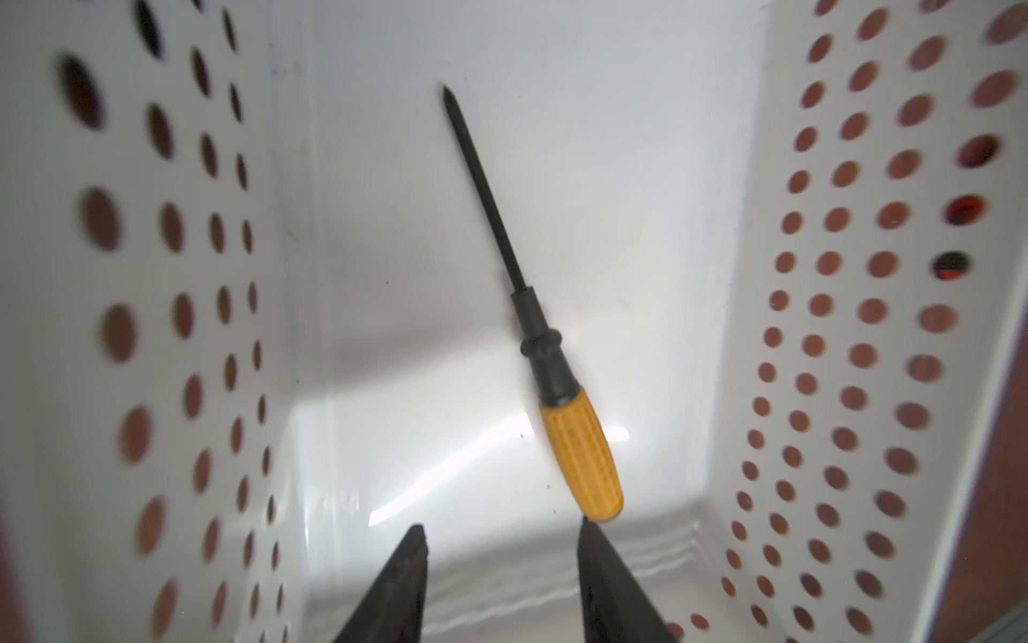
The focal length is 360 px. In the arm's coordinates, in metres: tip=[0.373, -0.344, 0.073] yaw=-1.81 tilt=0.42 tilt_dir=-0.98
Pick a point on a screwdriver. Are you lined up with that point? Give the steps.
Screwdriver: pixel (580, 445)
Going straight down, the gripper lands at: (462, 440)
Gap right in the picture: about 0.043 m
Gap up in the picture: about 0.001 m
Picture right, in the arm's axes = (cos(yaw), sin(yaw)) = (cos(-1.81), sin(-1.81)) = (-0.237, -0.972)
Picture up, in the arm's axes = (-sin(yaw), cos(yaw)) = (0.972, -0.237)
Move = gap right * picture right + gap up * picture up = 0.043 * (-0.237, -0.972) + 0.001 * (0.972, -0.237) = (-0.009, -0.042) m
Target = tip + move = (0.373, -0.344) + (-0.009, -0.042) = (0.364, -0.386) m
Distance to move = sqrt((-0.009)^2 + (-0.042)^2) = 0.043 m
Lined up (within 0.02 m)? 0.043 >= 0.02, so no
